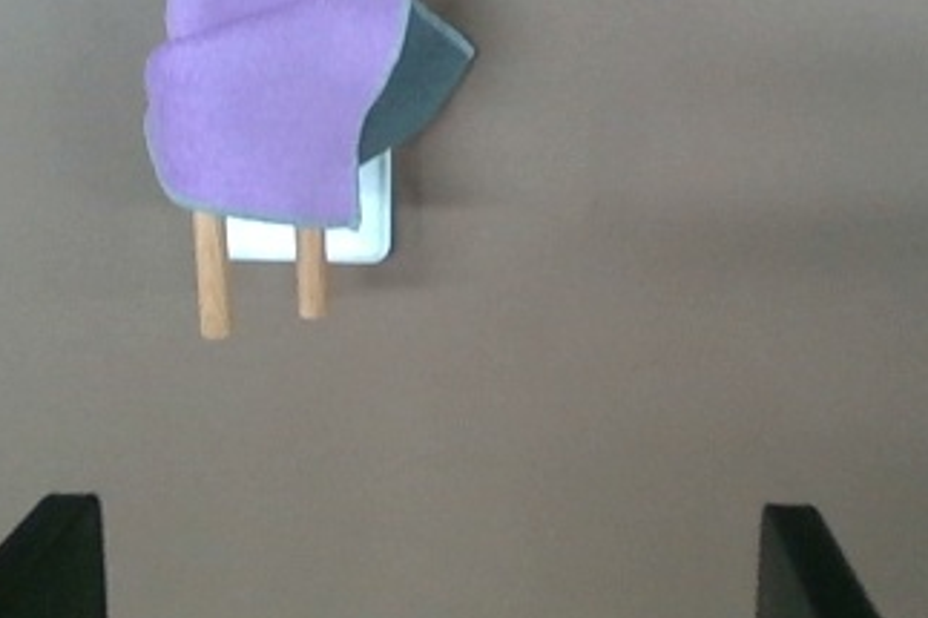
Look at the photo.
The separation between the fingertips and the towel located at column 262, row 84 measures 0.342 m.
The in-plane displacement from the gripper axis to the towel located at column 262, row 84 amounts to 0.095 m to the left and 0.060 m up.
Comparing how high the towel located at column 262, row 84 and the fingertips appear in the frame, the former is higher.
